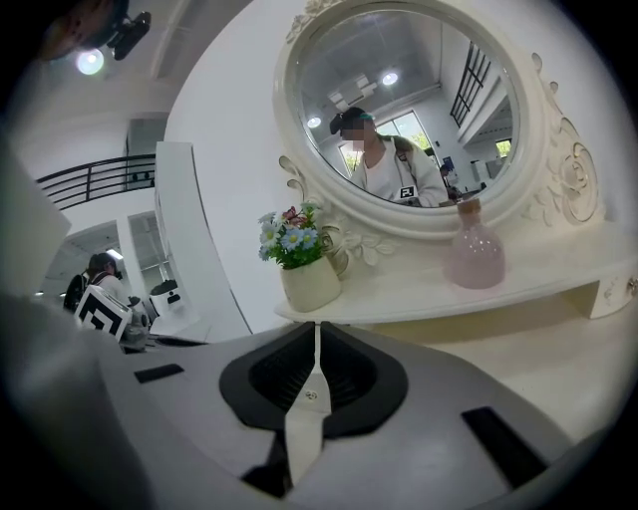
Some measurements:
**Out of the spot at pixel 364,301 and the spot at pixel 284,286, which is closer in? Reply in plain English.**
The spot at pixel 364,301 is closest.

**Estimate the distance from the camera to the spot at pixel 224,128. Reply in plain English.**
Roughly 46.2 cm.

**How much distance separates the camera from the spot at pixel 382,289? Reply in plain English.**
It's 23.8 cm away.

